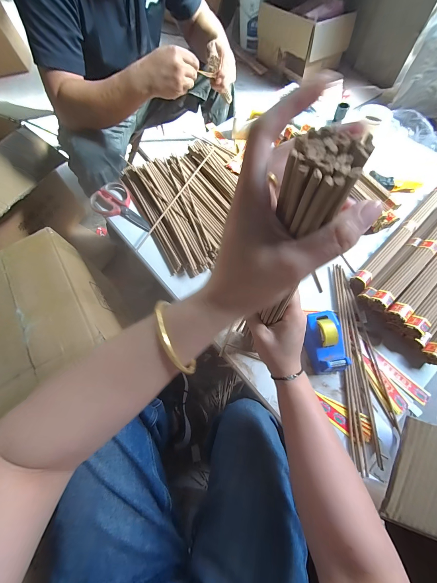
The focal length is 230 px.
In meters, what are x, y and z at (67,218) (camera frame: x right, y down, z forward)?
(-0.681, -0.330, 1.029)

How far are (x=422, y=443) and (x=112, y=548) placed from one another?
465 mm

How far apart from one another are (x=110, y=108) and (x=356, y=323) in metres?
0.734

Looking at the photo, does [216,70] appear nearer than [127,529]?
No

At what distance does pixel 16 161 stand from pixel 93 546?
0.985 metres

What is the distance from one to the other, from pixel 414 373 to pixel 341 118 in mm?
697

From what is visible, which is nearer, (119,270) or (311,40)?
(119,270)

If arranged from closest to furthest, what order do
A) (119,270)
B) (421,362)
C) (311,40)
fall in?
(421,362), (119,270), (311,40)

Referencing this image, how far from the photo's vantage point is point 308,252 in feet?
0.425

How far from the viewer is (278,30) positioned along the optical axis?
55.21 inches

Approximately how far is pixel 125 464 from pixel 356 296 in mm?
505

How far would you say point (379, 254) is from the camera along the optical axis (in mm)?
476

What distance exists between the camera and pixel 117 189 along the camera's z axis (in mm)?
602

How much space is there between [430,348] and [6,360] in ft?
2.589

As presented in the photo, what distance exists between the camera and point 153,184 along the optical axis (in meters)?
0.579

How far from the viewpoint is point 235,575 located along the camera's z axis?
29.8 cm

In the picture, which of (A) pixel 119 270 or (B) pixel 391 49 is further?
(B) pixel 391 49

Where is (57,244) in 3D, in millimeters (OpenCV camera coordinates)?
(-421, -122, 595)

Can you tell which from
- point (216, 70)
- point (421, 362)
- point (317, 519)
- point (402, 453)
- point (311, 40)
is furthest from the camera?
point (311, 40)

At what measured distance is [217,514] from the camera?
0.328 meters

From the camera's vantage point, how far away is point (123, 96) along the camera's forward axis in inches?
20.85

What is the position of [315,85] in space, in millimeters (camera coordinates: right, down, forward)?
(52, -111, 122)

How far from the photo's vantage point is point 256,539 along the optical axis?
0.990 ft
